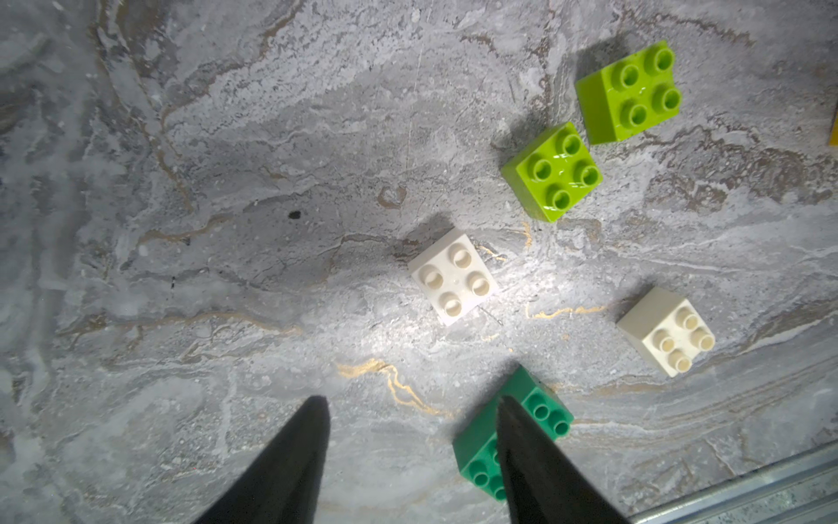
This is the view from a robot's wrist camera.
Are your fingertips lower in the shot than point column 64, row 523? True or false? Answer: False
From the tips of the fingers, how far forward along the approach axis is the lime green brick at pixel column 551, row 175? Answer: Approximately 2.7 in
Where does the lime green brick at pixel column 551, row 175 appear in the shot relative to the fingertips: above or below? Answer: Above
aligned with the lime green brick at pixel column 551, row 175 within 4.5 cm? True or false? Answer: False
